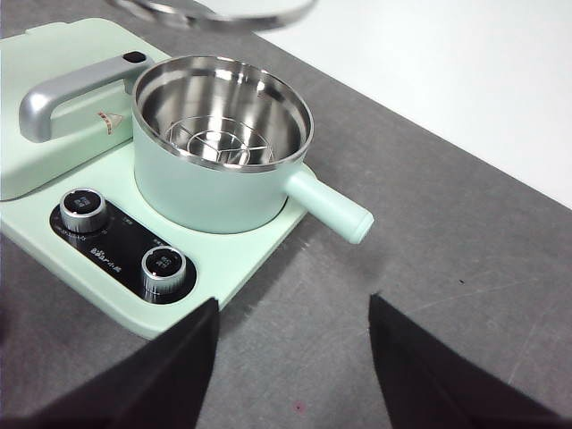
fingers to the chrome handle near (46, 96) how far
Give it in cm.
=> 31.0 cm
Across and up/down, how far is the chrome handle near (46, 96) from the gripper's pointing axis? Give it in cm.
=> 19.9 cm left, 4.2 cm up
